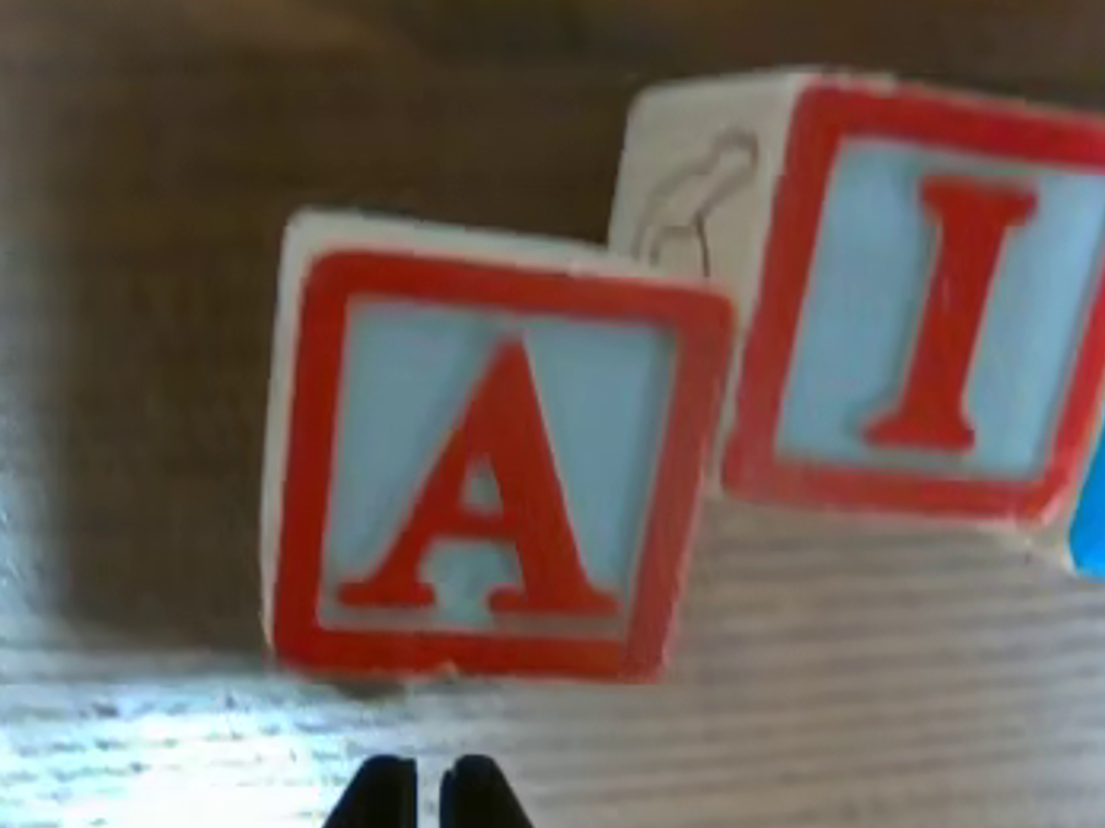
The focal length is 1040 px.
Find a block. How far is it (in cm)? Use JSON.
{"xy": [501, 364], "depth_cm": 6.8}
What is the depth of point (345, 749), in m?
0.109
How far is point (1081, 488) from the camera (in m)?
0.077
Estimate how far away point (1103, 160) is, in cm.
7.1
